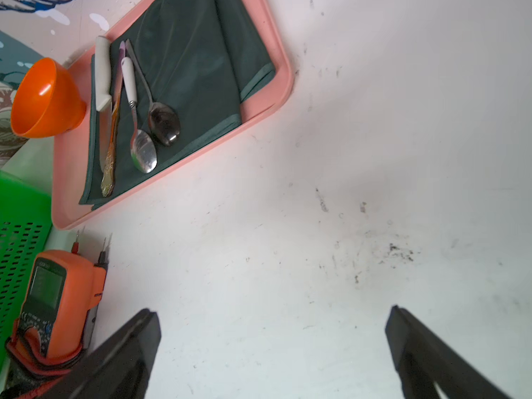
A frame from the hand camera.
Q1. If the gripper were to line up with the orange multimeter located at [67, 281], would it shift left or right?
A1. Left, judging by the image.

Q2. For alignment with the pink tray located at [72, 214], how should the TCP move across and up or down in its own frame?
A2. You'd move 28.5 cm left and 9.9 cm down.

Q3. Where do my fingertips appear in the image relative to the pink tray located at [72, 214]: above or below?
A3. The fingertips appear below the pink tray located at [72, 214] in the image.

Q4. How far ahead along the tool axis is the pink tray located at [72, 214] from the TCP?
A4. About 22.0 cm.

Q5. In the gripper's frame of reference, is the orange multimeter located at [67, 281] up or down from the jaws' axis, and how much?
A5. Move 10.9 cm down.

